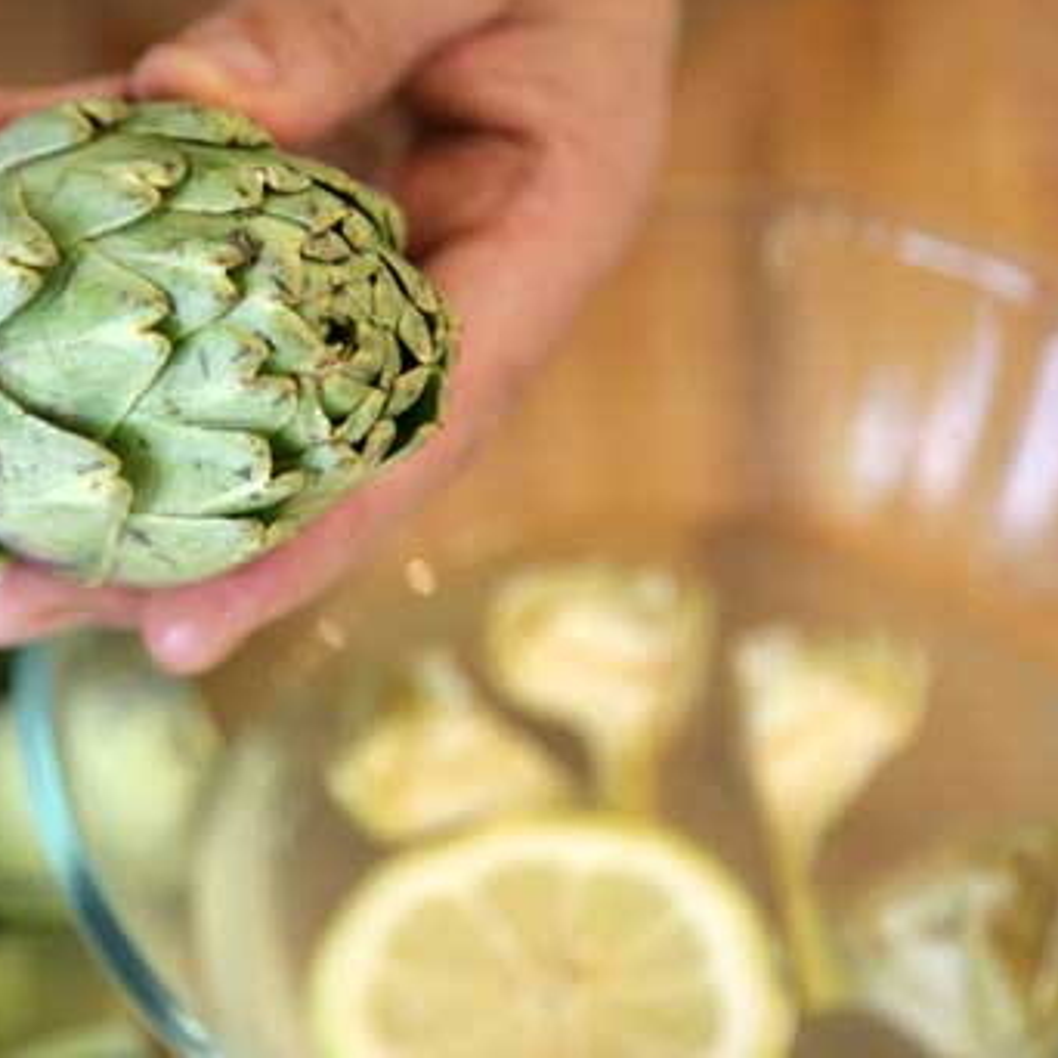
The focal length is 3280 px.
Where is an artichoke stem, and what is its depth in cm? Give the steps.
Position in the image: (808, 932)
Endpoints: (784, 846), (830, 1010)
Span in pixels = √((830 − 784)² + (1010 − 846)²) = 170 px
Actual span ≈ 2.8 cm
Depth = focal length × actual span ÷ span in pixels = 3280 × 2.8 ÷ 170 = 54.0 cm
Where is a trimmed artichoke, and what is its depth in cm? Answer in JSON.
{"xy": [112, 323], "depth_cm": 38.4}
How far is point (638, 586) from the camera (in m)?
0.575
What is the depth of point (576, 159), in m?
0.481
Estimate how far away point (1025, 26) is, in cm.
64.8
